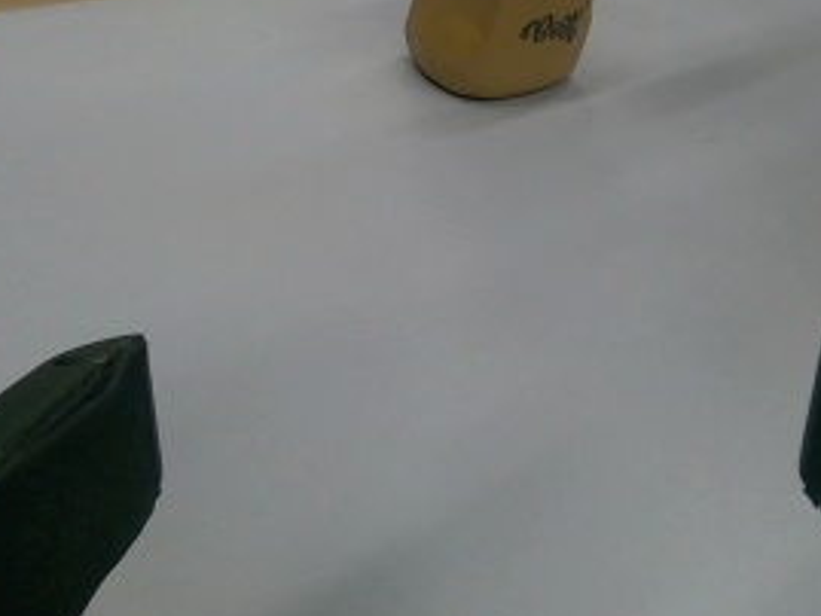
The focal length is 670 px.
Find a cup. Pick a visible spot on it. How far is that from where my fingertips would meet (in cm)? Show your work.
Where the fingertips would meet: pixel (466, 361), depth ≈ 11.4 cm
Cup: pixel (502, 22), depth ≈ 27.4 cm
Ahead = object depth - fingertip depth = 27.4 - 11.4 = 16.0 cm
Right of the fingertips ≈ 2.9 cm
Down from the fingertips ≈ -13.0 cm
Total distance = sqrt(ahead^2 + right^2 + down^2) = sqrt(16.0^2 + 2.9^2 + (-13.0)^2) = 20.8 cm
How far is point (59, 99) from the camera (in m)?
0.27
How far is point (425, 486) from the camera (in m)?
0.16
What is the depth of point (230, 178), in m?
0.24
